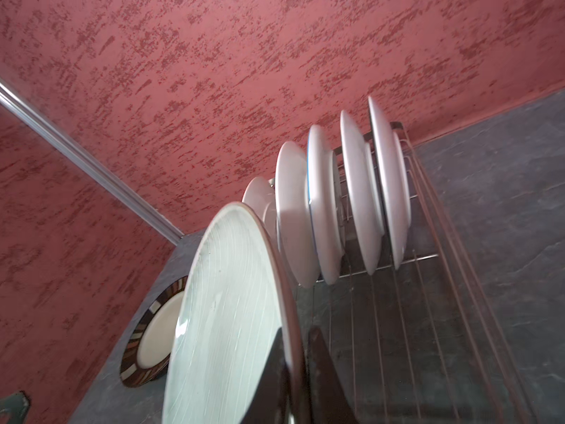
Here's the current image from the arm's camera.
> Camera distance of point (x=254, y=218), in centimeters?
Approximately 12.5 centimeters.
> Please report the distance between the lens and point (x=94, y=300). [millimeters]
I'd estimate 698 millimeters.
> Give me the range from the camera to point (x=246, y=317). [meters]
Maybe 0.149 meters.
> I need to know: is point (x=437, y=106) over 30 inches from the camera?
nope
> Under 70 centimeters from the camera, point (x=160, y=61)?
yep
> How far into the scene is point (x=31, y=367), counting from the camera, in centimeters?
Estimated at 57.6 centimeters.
